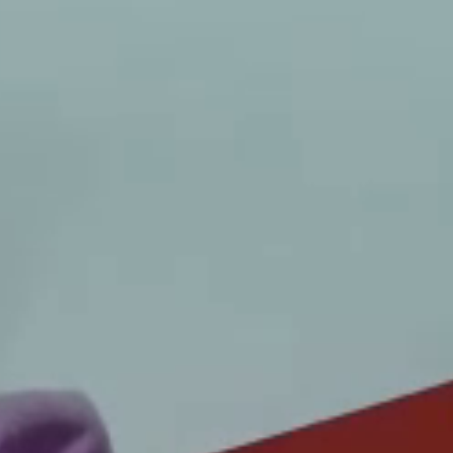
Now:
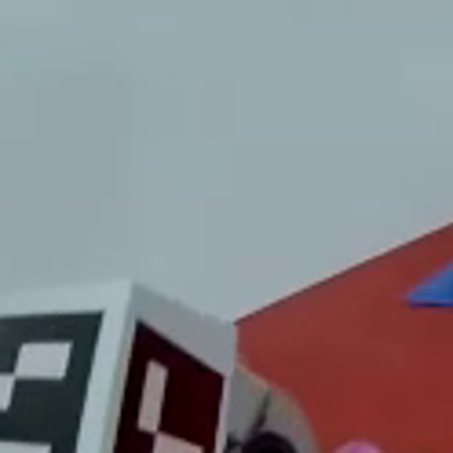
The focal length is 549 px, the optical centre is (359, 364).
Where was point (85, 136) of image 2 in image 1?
[180, 232]
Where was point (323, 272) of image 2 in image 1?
[376, 395]
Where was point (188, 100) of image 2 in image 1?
[281, 216]
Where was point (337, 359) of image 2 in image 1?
out of view
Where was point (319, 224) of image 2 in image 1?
[380, 351]
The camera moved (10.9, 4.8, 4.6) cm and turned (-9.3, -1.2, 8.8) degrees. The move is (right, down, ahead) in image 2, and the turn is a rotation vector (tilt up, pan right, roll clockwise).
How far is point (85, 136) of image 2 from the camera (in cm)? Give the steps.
Same point in image 1: (180, 232)
Lens distortion: too large to triangulate
Estimated depth ~ 73.9 cm
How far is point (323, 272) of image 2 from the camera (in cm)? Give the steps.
Same point in image 1: (376, 395)
Lens distortion: small
With the camera's turn undone = (376, 395) rotated by (9.3, 1.2, -8.8) degrees = (385, 302)
Parallax in x = 385 - 323 = 62 px
Pixels from centre = 385 - 359 = 26 px
Depth = (focal length * move right - pixels from centre * move ahead) / parallax = (549 * 10.9 - 26 * 4.6) / 62 = (5984.1 - 119.6) / 62 = 5864.5 / 62 = 94.6 cm
